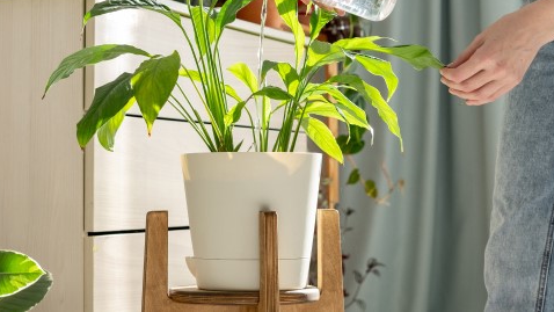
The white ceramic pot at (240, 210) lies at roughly 2.21 meters from the camera.
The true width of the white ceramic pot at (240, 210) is 0.20 meters.
